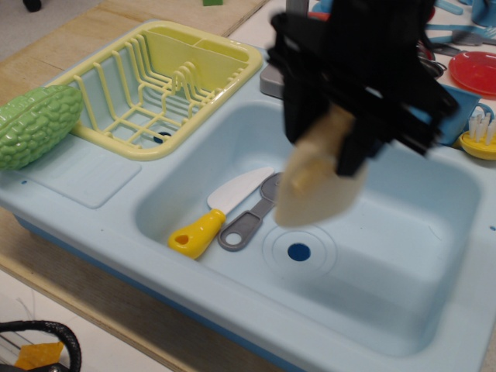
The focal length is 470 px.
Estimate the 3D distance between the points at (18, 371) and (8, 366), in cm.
0.8
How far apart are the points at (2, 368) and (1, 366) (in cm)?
0.2
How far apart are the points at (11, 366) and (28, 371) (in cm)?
1.0
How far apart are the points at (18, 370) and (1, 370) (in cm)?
1.0
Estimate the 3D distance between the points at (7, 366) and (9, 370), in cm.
0.3
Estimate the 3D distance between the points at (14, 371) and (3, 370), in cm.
0.6
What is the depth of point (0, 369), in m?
0.255
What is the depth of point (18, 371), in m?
0.254
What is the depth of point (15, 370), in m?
0.255
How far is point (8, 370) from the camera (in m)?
0.254
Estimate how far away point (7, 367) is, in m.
0.256
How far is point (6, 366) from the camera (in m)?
0.256
